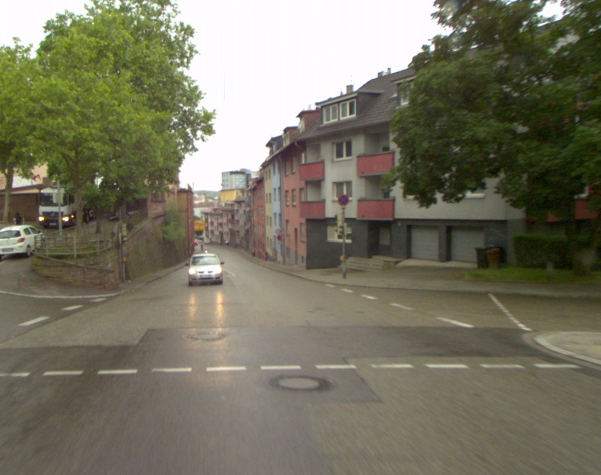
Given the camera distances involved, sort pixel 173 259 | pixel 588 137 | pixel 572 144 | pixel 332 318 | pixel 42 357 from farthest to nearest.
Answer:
pixel 173 259, pixel 572 144, pixel 588 137, pixel 332 318, pixel 42 357

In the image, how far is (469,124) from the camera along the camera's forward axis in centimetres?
1761

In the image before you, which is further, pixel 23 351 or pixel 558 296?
pixel 558 296

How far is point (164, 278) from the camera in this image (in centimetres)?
3150

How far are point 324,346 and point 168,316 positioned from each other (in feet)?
17.0

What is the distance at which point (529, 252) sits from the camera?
24.1 metres

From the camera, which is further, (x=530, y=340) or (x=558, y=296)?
(x=558, y=296)

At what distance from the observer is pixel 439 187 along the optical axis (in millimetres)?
19627

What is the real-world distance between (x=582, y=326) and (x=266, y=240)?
57.7m

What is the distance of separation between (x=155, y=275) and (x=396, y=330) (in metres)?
26.1

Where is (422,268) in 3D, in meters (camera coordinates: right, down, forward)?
(6.21, 1.67, 28.05)

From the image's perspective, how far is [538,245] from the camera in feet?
77.6

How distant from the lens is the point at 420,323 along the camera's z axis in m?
11.9

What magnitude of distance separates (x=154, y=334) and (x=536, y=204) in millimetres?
13833

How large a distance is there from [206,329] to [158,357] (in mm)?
2764

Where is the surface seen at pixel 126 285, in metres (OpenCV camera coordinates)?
(-9.24, 2.54, 24.62)

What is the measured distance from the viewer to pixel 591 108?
53.4ft

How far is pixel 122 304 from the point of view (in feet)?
51.0

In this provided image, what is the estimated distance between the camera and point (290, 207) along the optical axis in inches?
1806

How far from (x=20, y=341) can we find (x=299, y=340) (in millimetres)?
5355

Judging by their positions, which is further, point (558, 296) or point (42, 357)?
point (558, 296)

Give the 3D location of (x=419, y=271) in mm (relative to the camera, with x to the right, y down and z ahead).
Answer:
(5809, 1802, 27045)

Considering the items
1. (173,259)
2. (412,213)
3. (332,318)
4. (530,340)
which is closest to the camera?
(530,340)
